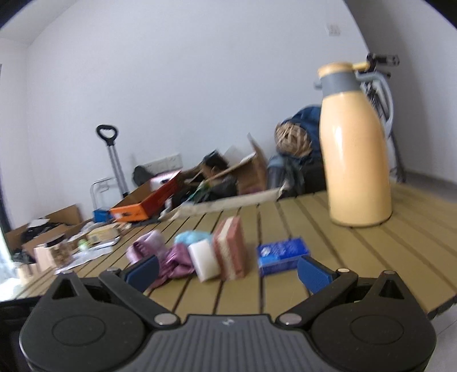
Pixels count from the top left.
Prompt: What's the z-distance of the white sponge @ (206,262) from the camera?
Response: 30.0cm

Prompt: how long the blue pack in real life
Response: 7.7cm

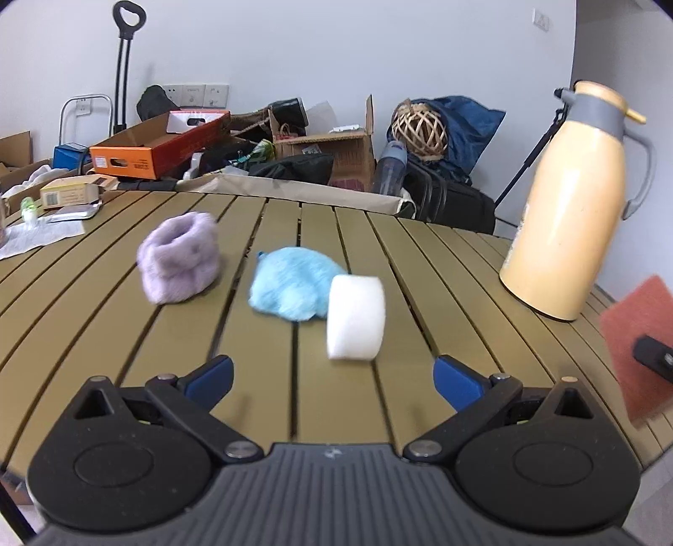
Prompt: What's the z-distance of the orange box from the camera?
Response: 52.4cm

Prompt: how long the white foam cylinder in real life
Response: 6.1cm

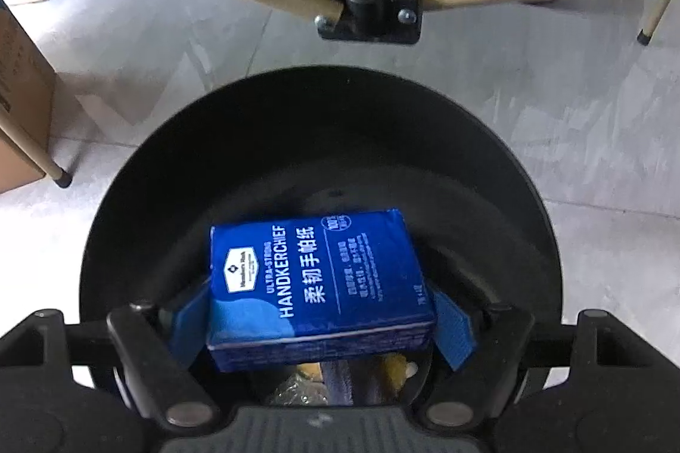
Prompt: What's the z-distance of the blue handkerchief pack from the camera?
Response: 12.4cm

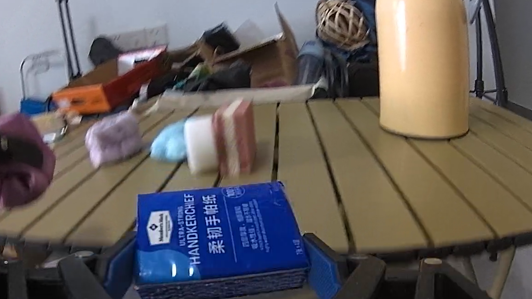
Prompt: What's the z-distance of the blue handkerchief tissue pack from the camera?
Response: 12.5cm

